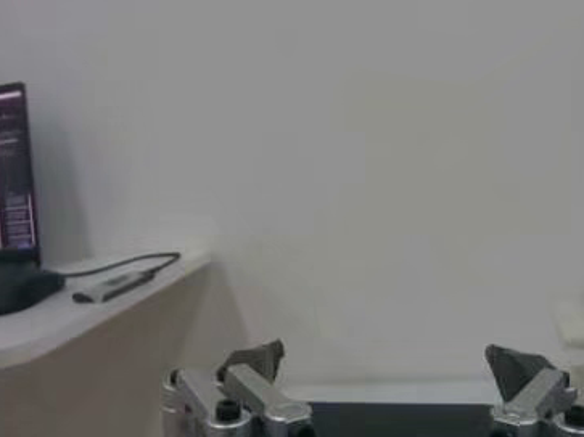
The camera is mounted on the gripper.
Depth check: which is nearer the camera, the point at x=324, y=89 or the point at x=97, y=257? Reply in plain English. The point at x=324, y=89 is nearer.
How long would a straight line from the point at x=570, y=63 to the point at x=97, y=257 be? Reply in plain English. It comes to 69.7 cm.
Given 35 cm, is the point at x=570, y=63 nearer the camera than that? (yes/no) No.
For the point at x=356, y=322 and the point at x=496, y=39, which is farther from the camera? Reply in plain English. I'd go with the point at x=356, y=322.
